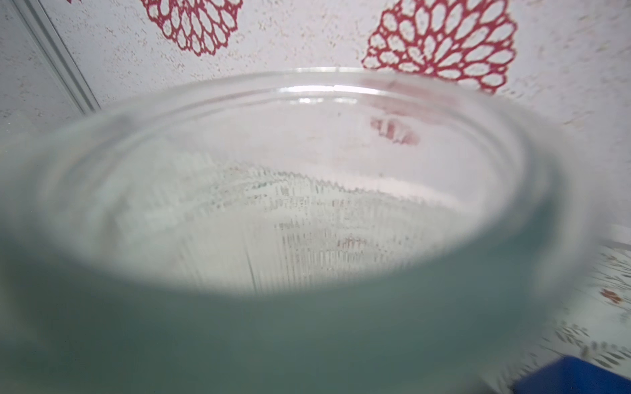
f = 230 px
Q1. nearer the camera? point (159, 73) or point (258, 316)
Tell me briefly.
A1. Point (258, 316) is in front.

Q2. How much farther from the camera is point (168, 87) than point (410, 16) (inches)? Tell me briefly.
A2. Roughly 7.2 inches farther from the camera.

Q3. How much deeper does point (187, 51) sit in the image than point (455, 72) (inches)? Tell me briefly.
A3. by 4.3 inches

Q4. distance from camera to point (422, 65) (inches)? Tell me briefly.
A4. Depth: 11.2 inches.

